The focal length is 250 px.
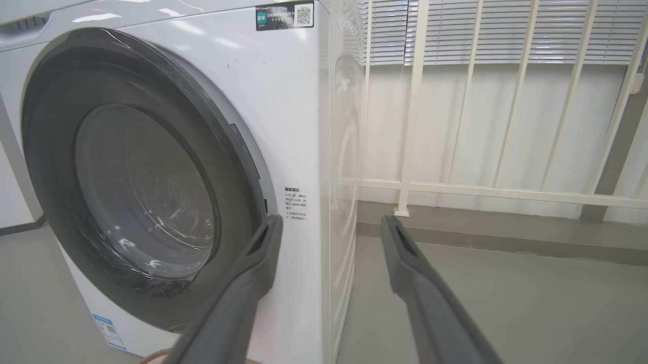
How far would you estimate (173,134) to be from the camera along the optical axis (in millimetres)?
319

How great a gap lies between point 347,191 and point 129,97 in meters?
0.375

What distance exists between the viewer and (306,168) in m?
0.310

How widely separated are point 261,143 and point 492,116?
41.61 inches

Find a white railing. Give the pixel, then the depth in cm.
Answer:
(481, 190), 103.5 cm

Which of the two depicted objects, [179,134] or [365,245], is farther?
[365,245]

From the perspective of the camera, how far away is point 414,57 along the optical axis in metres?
0.899

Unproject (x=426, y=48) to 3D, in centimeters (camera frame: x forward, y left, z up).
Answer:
(95.5, -40.4, 51.2)

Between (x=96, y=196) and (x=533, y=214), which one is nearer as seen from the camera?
(x=96, y=196)

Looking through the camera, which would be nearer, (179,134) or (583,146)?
(179,134)

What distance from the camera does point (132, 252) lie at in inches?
18.17

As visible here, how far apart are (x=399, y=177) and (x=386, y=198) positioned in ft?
0.435

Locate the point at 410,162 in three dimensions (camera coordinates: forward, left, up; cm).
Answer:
(104.3, -37.3, 7.5)

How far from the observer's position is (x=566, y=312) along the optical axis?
67.1 centimetres

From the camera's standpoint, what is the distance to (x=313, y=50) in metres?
0.267

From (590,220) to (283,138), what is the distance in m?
1.475

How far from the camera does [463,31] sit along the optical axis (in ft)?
2.976

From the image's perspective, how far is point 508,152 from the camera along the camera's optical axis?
99.9cm
